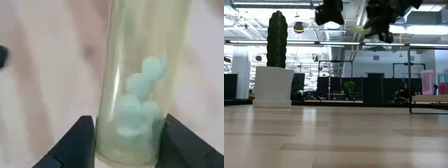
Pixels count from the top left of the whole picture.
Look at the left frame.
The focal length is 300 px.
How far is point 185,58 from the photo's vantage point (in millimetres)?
360

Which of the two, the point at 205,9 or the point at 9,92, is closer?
the point at 205,9

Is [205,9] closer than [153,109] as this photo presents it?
No

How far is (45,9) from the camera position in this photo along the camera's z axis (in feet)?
1.693

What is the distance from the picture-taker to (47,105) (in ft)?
1.477

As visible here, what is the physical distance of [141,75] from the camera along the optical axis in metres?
0.087

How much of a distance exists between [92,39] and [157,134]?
0.361 metres

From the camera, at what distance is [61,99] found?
43.8cm

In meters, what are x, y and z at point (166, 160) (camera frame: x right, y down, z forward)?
(0.015, 0.021, 0.084)

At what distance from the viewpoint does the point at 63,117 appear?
427mm

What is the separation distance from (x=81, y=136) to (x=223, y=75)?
27.8cm

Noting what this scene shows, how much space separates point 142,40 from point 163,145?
3.1cm

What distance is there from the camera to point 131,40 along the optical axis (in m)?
0.086

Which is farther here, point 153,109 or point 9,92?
point 9,92

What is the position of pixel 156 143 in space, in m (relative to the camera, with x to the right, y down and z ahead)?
(0.013, 0.018, 0.092)

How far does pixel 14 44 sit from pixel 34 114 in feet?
0.505

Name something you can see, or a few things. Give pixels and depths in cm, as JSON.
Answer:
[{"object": "yellow-green medicine bottle", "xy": [147, 63], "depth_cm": 8.6}]

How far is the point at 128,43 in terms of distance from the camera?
0.282 ft
